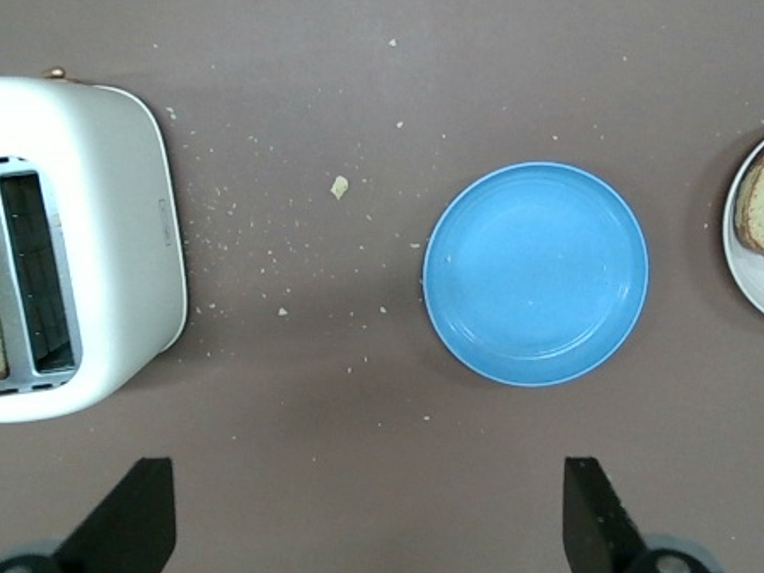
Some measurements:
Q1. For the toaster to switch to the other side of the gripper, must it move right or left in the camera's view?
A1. right

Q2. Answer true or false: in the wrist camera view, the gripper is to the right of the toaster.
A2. true

